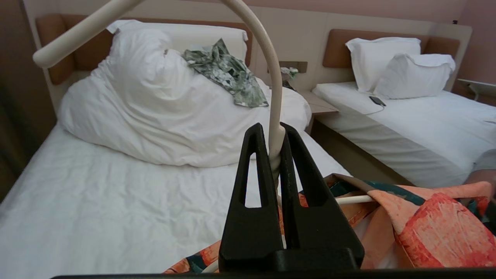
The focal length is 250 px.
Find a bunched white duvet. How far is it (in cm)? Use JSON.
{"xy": [162, 108], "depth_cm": 92.0}
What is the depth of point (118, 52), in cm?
100.7
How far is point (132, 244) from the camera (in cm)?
65.6
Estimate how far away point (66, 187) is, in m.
0.80
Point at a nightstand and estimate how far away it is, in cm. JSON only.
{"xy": [319, 106], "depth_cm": 184.3}
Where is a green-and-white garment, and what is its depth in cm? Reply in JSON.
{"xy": [228, 73], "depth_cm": 98.5}
